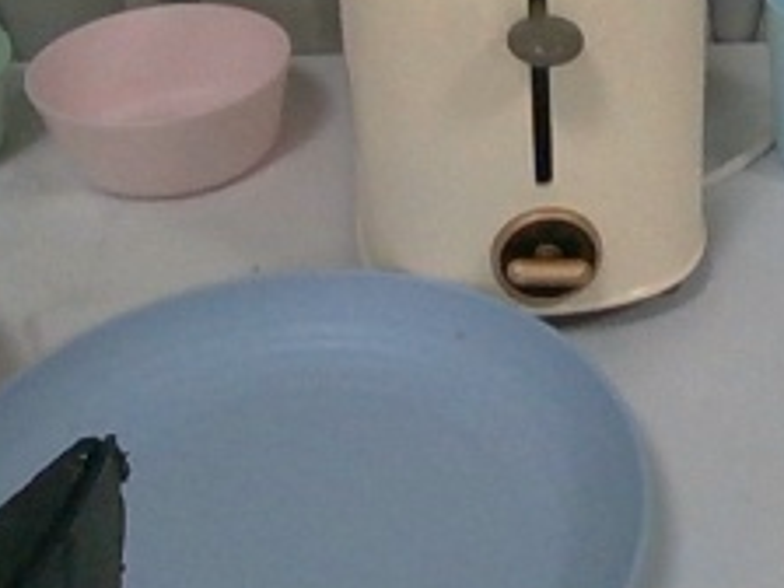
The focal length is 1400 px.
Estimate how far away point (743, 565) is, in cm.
43.1
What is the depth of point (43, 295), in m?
0.562
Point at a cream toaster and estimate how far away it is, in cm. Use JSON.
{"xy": [526, 19], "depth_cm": 45.2}
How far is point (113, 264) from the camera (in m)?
0.580
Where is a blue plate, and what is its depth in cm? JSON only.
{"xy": [386, 484], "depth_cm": 45.8}
